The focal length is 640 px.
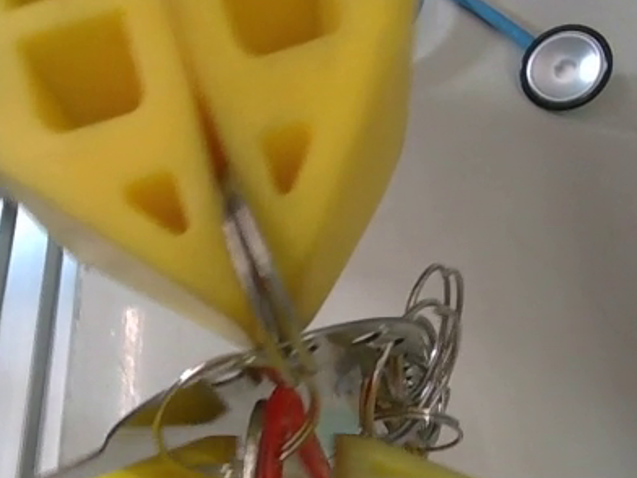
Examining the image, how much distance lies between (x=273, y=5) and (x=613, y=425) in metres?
0.267

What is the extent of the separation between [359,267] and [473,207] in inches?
2.61

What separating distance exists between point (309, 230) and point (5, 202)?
0.337 meters

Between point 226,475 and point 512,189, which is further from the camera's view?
point 512,189

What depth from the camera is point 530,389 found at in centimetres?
28.5

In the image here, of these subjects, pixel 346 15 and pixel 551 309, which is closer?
pixel 346 15

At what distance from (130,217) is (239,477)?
44 millimetres

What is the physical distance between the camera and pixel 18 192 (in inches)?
2.41

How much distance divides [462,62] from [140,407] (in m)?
0.256

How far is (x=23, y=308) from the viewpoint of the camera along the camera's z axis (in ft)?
1.041

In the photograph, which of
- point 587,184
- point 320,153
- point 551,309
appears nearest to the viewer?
point 320,153

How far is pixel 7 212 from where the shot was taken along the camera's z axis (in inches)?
13.56

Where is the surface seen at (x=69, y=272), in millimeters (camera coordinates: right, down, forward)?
(-130, 17, 325)

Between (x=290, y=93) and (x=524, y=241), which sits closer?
(x=290, y=93)

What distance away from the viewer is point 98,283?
12.62 inches

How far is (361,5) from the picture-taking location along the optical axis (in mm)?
61

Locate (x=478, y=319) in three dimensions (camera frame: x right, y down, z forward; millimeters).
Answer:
(74, 37, 301)

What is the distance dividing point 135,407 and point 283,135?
0.253 meters

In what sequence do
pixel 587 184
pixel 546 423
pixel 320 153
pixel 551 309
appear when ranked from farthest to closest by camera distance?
pixel 587 184 > pixel 551 309 > pixel 546 423 > pixel 320 153

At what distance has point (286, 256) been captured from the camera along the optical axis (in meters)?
0.059

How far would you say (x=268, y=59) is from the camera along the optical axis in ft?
0.199

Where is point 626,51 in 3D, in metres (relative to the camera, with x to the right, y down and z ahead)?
(0.173, -0.106, 0.369)

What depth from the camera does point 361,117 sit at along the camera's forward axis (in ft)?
0.199
